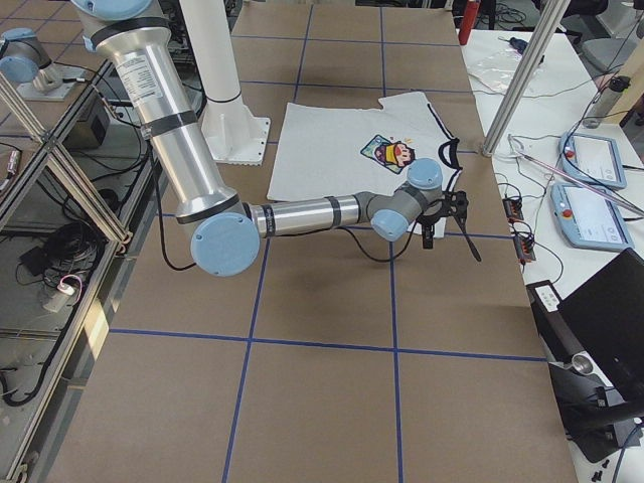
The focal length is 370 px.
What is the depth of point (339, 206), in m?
0.89
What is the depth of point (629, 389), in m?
0.88
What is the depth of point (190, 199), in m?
0.63
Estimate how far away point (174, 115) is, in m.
0.59
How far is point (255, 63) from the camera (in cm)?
180.6
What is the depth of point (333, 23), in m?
2.06
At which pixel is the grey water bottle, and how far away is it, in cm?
(609, 88), 160.7 cm
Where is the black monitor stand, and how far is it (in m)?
(596, 418), 0.908 m
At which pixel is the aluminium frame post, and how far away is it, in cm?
(546, 20), 102.8 cm
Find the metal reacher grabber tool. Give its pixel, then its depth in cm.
(516, 147), 162.1 cm
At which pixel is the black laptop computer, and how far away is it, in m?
(603, 317), 0.882 m
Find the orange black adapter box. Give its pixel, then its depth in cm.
(512, 206), 138.4 cm
